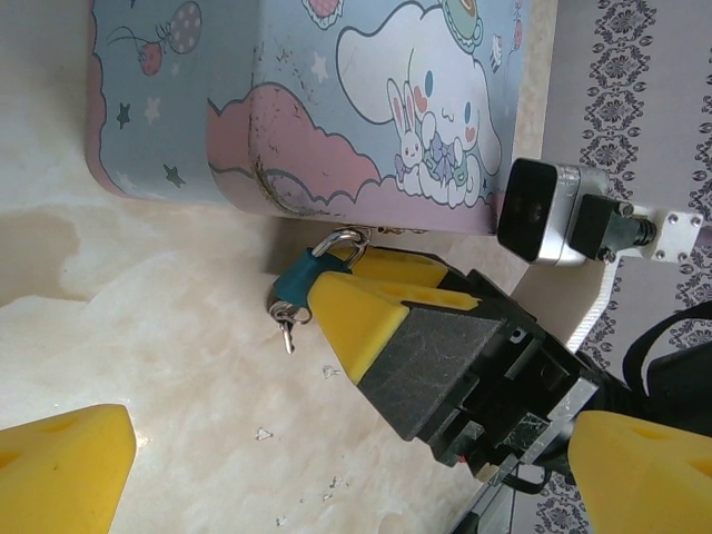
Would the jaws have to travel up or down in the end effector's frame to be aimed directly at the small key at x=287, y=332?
The gripper should go down.

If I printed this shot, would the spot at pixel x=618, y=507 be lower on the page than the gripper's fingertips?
Yes.

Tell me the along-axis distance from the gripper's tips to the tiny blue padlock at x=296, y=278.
The tiny blue padlock at x=296, y=278: 9.8 cm.

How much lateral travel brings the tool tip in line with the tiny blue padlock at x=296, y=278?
About 2.4 cm to the left, I think.

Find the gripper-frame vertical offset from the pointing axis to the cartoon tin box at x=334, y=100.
Offset is 6.3 cm up.

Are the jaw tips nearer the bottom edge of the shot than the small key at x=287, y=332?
Yes.

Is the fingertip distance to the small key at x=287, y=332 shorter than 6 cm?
no

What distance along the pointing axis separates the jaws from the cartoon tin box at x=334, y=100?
About 4.1 cm.

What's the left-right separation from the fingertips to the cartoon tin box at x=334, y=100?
It comes to 0.5 cm to the left.

